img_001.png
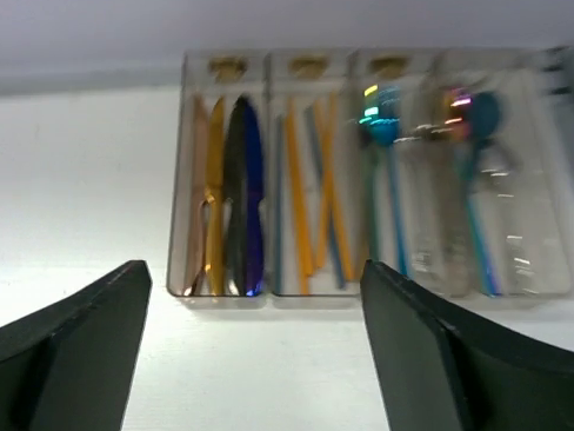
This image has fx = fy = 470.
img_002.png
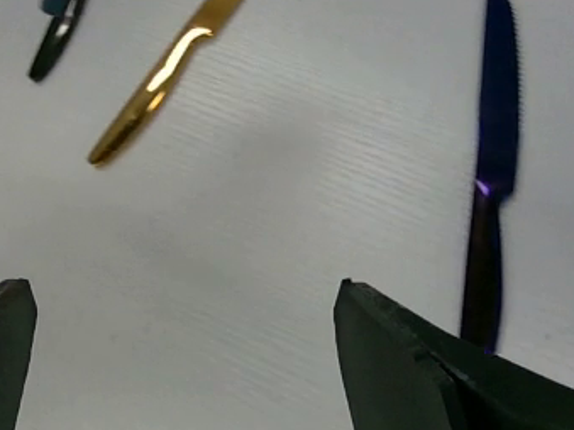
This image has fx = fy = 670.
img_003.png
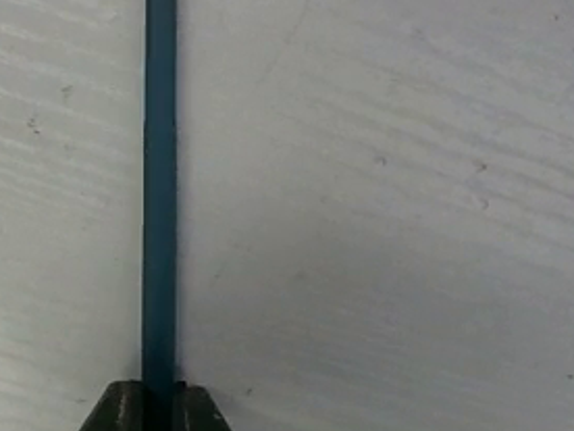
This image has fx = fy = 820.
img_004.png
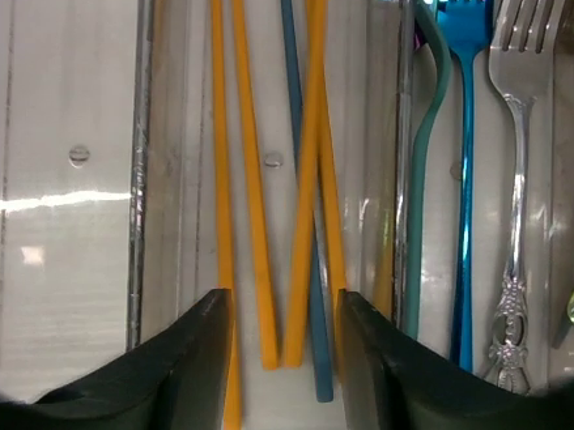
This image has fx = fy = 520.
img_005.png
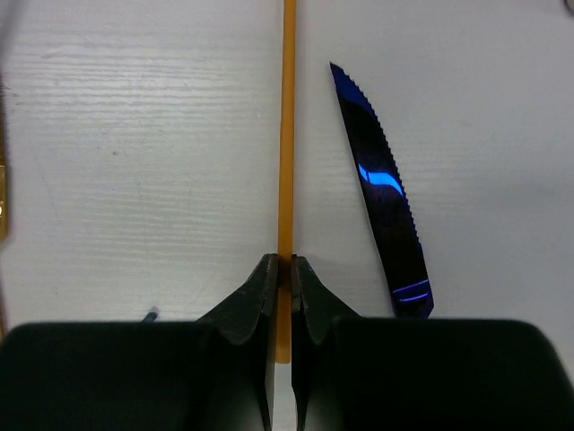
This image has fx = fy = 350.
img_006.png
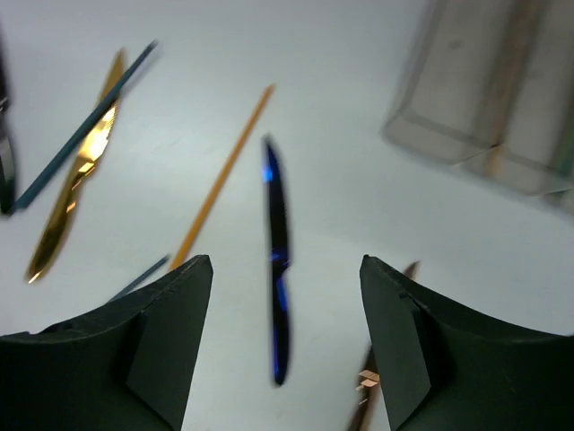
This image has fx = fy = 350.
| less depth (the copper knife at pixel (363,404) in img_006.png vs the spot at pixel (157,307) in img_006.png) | The spot at pixel (157,307) in img_006.png. |
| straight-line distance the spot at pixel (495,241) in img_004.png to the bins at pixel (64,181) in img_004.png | 179 millimetres. |
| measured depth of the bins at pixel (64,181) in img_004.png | 209 millimetres. |
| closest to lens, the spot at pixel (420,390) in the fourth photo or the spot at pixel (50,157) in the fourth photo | The spot at pixel (420,390) in the fourth photo. |
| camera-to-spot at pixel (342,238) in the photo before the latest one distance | 159 millimetres. |
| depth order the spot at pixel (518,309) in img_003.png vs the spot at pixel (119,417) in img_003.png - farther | The spot at pixel (518,309) in img_003.png. |
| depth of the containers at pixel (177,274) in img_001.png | 417 millimetres. |
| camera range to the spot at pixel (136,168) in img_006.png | 305 millimetres. |
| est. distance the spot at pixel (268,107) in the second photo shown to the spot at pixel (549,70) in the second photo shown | 140 millimetres. |
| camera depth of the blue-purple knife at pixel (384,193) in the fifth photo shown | 155 millimetres. |
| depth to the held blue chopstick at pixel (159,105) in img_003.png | 137 millimetres. |
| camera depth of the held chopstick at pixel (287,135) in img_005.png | 149 millimetres. |
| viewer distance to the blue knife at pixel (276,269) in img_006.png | 301 millimetres. |
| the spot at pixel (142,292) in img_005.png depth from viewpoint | 156 millimetres. |
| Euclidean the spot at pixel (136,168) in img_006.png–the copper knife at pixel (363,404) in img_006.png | 278 millimetres. |
